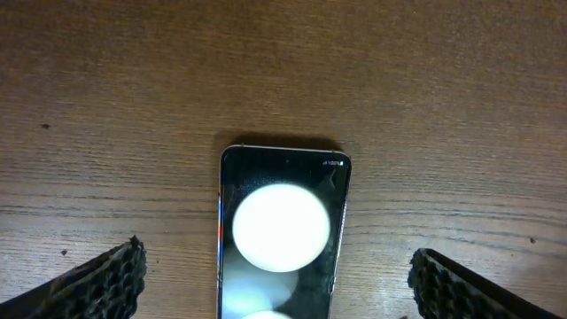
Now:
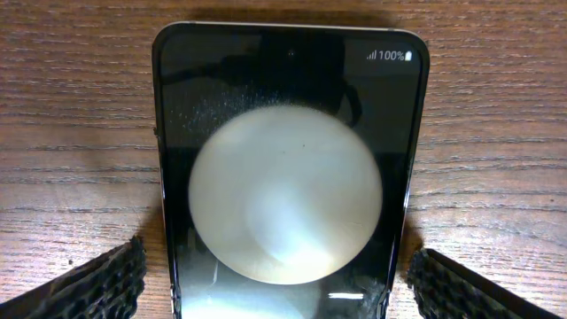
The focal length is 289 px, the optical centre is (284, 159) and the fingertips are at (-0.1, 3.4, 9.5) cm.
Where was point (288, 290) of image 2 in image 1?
[281, 275]
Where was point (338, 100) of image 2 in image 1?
[309, 182]
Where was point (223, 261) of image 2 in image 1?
[248, 260]
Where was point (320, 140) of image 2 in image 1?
[300, 200]
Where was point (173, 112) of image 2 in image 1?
[229, 185]
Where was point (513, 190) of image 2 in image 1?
[397, 225]
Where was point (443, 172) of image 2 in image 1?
[361, 215]
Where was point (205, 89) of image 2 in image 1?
[246, 175]
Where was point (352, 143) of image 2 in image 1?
[315, 201]
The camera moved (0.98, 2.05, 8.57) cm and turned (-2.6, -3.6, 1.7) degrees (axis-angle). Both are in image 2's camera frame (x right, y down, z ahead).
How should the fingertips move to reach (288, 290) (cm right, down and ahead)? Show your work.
Same point in image 1: (281, 275)
Lens distortion: small
Without the rotation = (281, 275) rotated by (2.6, 3.6, -1.7) degrees = (302, 260)
Parallax in y = 260 − 290 = -30 px
Pixels from centre = 260 − 159 = 101 px
Depth = (focal length × move down − pixels from centre × move ahead) / parallax = (289 × 2.05 − 101 × 8.57) / (-30) = (592.45 − 865.57) / (-30) = -273.12 / (-30) = 9.1 cm
Right of the camera = (x − centre x) × depth / focal length = (288 − 284) × 9.1 / 289 = 0.1 cm
Down from the camera = (y − centre y) × depth / focal length = (290 − 159) × 9.1 / 289 = 4.1 cm
From the fingertips = (right, down, depth) − fingertips = (0.1, 4.1, 9.1) − (-0.1, 3.4, 9.5) = (0.2, 0.7, -0.4) cm
Would closing now pinch that exact spot? yes
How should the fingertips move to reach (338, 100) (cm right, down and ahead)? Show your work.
Same point in image 1: (309, 182)
Lens distortion: small
Without the rotation = (309, 182) rotated by (2.6, 3.6, -1.7) degrees = (328, 168)
Parallax in y = 168 − 100 = 68 px
Pixels from centre = 168 − 159 = 9 px
Depth = (focal length × move down − pixels from centre × move ahead) / parallax = (289 × 2.05 − 9 × 8.57) / 68 = (592.45 − 77.13) / 68 = 515.32 / 68 = 7.6 cm
Right of the camera = (x − centre x) × depth / focal length = (338 − 284) × 7.6 / 289 = 1.4 cm
Down from the camera = (y − centre y) × depth / focal length = (100 − 159) × 7.6 / 289 = -1.6 cm
From the fingertips = (right, down, depth) − fingertips = (1.4, -1.6, 7.6) − (-0.1, 3.4, 9.5) = (1.5, -5.0, -1.9) cm
Would closing now pinch that exact spot? no
